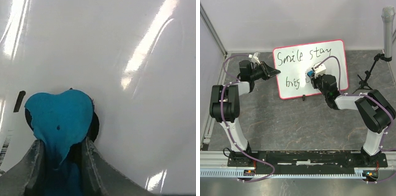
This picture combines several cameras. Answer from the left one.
Question: Can you measure the spot at pixel column 183, row 86 to the blue-and-black eraser at column 60, row 120?
(a) 7 centimeters (b) 11 centimeters
Answer: a

Question: Can you measure the spot at pixel column 167, row 16 to the spot at pixel column 90, row 48?
(a) 29 centimeters (b) 8 centimeters (c) 4 centimeters (d) 15 centimeters
Answer: c

Question: Can you measure the spot at pixel column 184, row 160 to the spot at pixel column 4, row 57?
(a) 2 centimeters (b) 6 centimeters (c) 12 centimeters (d) 3 centimeters
Answer: c

Question: Can you measure the spot at pixel column 120, row 112 to the spot at pixel column 117, row 21?
(a) 8 centimeters (b) 5 centimeters
Answer: b

Question: How far is the blue-and-black eraser at column 60, row 120 from where the picture was taken?
(a) 14 centimeters (b) 8 centimeters
Answer: a

Question: In this picture, how far from the camera is the spot at pixel column 90, row 48?
(a) 34 centimeters (b) 15 centimeters (c) 22 centimeters (d) 50 centimeters
Answer: b

Question: What is the depth value of the spot at pixel column 117, row 21?
(a) 15 centimeters (b) 32 centimeters (c) 10 centimeters (d) 22 centimeters
Answer: a

Question: If I'm looking through this camera, how far away is the spot at pixel column 4, row 57?
(a) 15 centimeters (b) 28 centimeters (c) 9 centimeters (d) 5 centimeters
Answer: a

